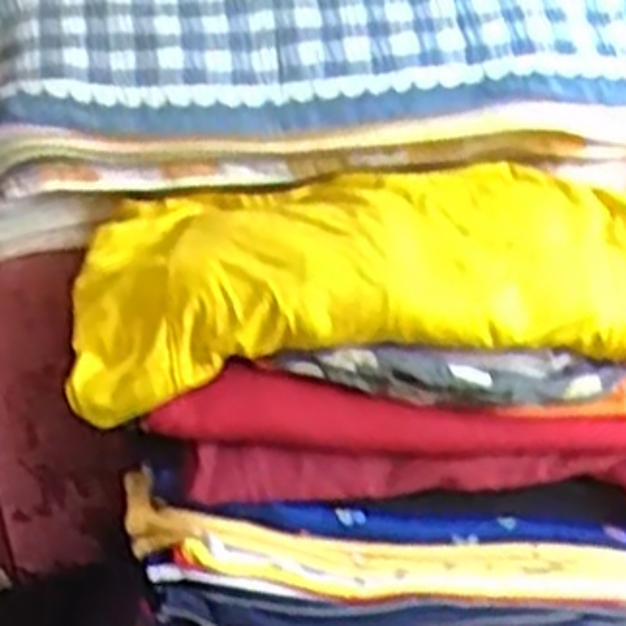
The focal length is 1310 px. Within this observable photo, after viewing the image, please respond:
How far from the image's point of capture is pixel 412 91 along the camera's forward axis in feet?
3.834

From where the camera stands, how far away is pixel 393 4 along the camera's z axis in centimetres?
122.2

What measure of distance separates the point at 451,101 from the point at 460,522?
386 millimetres

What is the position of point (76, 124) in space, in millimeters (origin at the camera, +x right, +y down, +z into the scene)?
(-199, -159, 1107)

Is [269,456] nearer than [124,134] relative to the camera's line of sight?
Yes

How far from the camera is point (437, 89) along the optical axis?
1.166m

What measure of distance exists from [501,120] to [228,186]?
0.249 meters

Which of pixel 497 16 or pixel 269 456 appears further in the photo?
pixel 497 16

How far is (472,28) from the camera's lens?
1.205 meters

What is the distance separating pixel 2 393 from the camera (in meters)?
1.188

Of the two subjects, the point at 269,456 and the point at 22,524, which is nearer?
the point at 269,456

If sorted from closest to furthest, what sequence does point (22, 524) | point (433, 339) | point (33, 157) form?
point (433, 339)
point (33, 157)
point (22, 524)

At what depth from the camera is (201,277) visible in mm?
972

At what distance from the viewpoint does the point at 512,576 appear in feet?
3.290

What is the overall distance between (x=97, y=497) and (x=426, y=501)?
362 millimetres

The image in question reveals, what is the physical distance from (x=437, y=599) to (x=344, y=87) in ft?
1.477

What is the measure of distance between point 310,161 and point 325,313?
25.1 centimetres

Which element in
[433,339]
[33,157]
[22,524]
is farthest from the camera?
[22,524]

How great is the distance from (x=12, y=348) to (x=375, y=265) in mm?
370

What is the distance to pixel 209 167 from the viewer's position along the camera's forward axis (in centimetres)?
116.4

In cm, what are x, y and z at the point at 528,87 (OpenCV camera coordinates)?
(18.9, -19.8, 115.7)

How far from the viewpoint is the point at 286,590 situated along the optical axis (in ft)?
3.233

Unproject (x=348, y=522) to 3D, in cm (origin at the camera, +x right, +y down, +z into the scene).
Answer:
(2.7, 16.0, 100.2)
